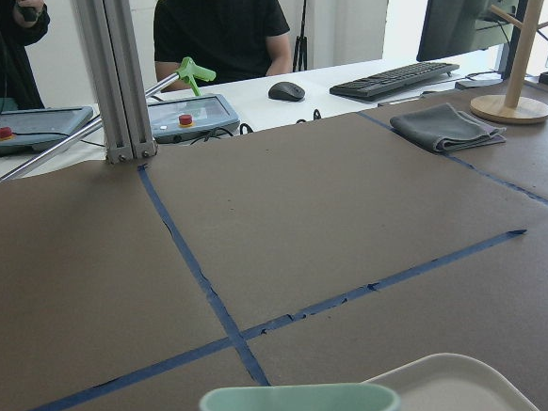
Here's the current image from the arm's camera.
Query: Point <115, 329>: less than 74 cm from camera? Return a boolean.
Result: True
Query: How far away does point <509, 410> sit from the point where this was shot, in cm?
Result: 27.4
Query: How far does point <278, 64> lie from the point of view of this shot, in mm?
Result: 1699
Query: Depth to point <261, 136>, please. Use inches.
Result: 27.6
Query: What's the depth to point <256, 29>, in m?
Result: 1.631
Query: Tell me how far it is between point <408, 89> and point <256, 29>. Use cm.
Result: 66.5
